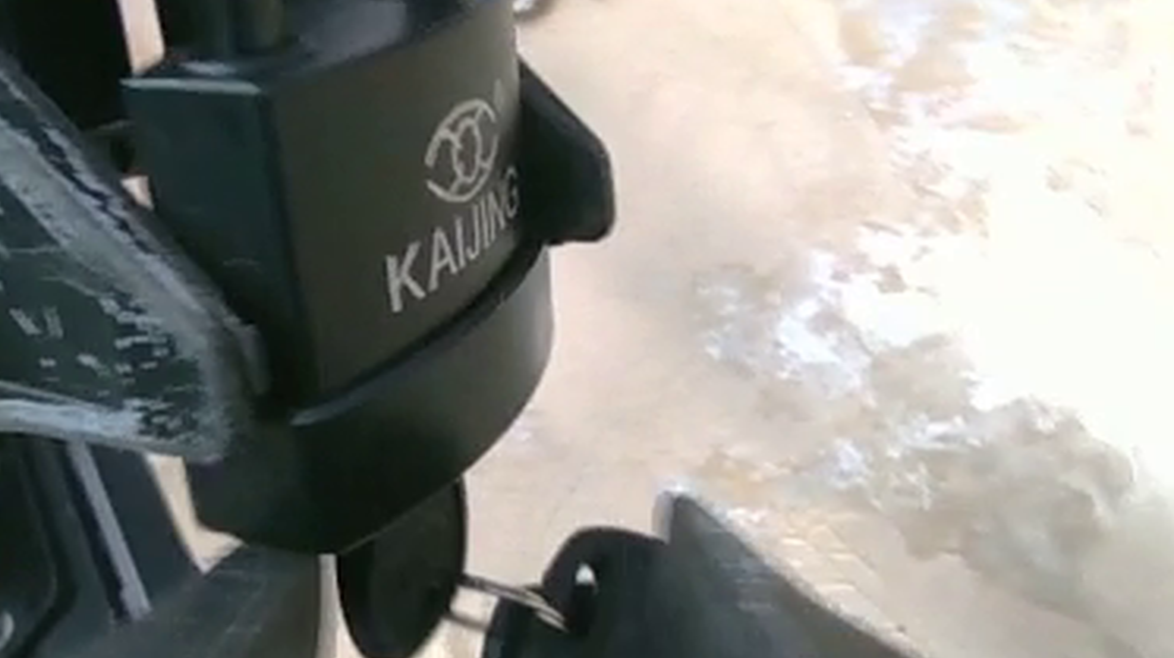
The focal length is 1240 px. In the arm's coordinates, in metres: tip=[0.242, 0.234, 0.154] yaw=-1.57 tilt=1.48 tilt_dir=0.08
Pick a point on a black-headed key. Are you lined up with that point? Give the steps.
Black-headed key: pixel (404, 565)
Where the gripper would land, going straight down: (488, 523)
Gap right in the image ~ -0.009 m
Gap up in the image ~ -0.005 m
Image right, in the arm's axes = (cos(yaw), sin(yaw)) = (cos(-1.57), sin(-1.57)) = (0.001, -1.000)
Image up, in the arm's axes = (-sin(yaw), cos(yaw)) = (1.000, 0.001)
Move = gap right * image right + gap up * image up = -0.009 * (0.001, -1.000) + (-0.005) * (1.000, 0.001) = (-0.005, 0.009) m
Target = tip + move = (0.242, 0.234) + (-0.005, 0.009) = (0.237, 0.243) m
Length of the move = sqrt((-0.005)**2 + 0.009**2) = 0.010 m
Lined up (within 0.02 m)? 0.010 < 0.02, so yes
